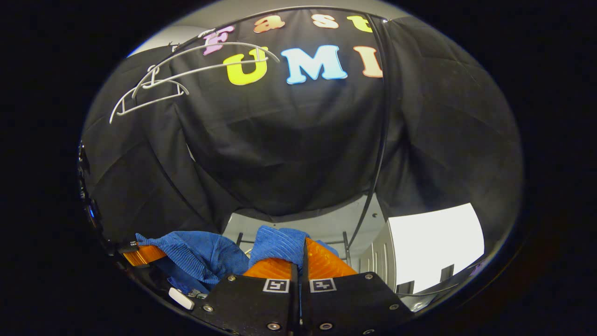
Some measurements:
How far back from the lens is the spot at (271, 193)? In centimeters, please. About 113.1 centimeters
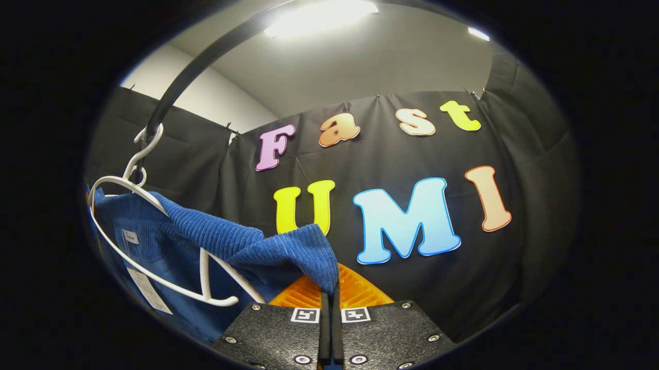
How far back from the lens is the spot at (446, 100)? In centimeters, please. About 67.9 centimeters
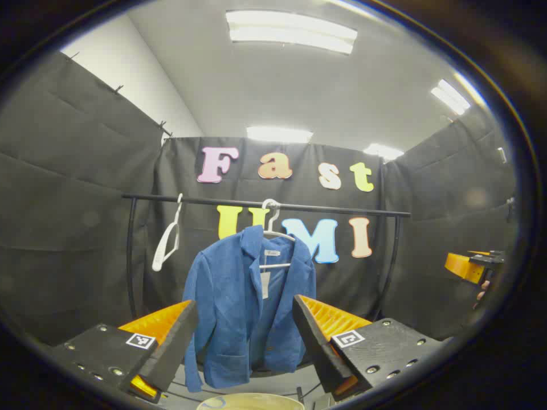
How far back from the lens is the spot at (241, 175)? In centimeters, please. About 126.4 centimeters
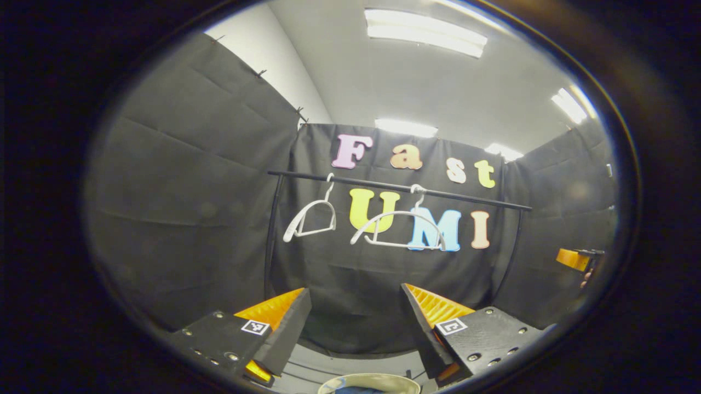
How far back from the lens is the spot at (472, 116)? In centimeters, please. About 212.5 centimeters
